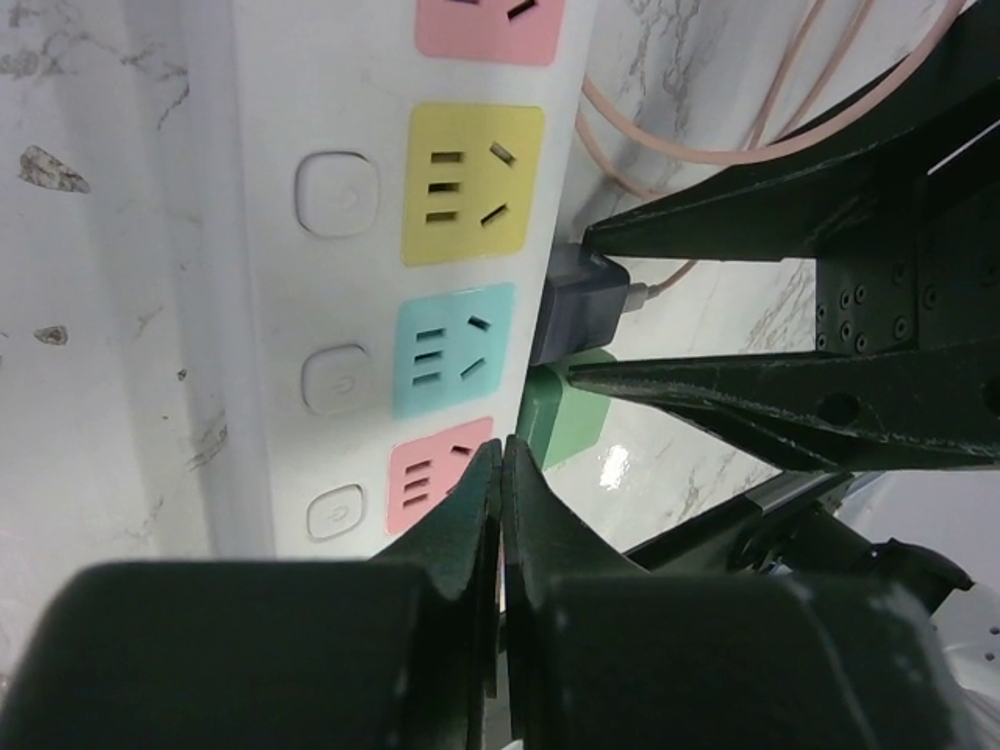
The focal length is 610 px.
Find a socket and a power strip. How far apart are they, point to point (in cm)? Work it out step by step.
Socket: at (474, 152), depth ~ 12.9 cm
Power strip: at (383, 147), depth ~ 11.6 cm
Offset across the image ~ 1.7 cm
Depth offset = 12.9 - 11.6 = 1.3 cm
Distance = sqrt(offset across the image**2 + depth offset**2) = sqrt(1.7**2 + 1.3**2) = 2.1 cm
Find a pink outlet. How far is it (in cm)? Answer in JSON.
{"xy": [516, 32], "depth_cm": 12.1}
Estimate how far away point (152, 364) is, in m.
0.142
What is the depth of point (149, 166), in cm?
12.1
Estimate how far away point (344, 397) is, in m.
0.141
